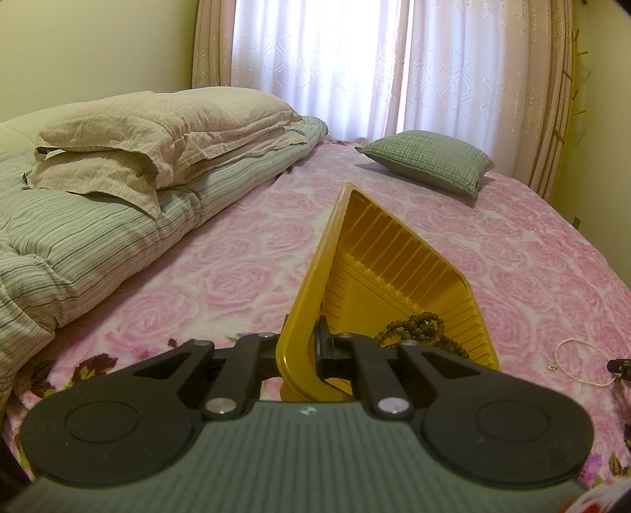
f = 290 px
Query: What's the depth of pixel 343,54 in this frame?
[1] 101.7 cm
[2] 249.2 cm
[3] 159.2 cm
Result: [3] 159.2 cm
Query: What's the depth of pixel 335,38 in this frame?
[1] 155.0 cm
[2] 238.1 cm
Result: [1] 155.0 cm
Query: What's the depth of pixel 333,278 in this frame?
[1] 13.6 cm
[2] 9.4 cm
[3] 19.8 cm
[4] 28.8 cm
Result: [4] 28.8 cm
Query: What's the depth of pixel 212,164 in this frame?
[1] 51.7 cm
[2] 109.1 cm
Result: [1] 51.7 cm
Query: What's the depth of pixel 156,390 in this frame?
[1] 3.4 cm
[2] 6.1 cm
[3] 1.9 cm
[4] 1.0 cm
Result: [2] 6.1 cm
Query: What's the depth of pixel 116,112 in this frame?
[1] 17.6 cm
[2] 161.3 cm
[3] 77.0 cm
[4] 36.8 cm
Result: [4] 36.8 cm
